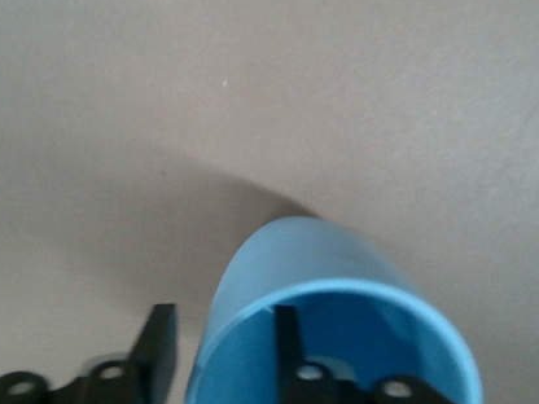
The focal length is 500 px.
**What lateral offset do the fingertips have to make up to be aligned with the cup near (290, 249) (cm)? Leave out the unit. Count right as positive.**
+2.2

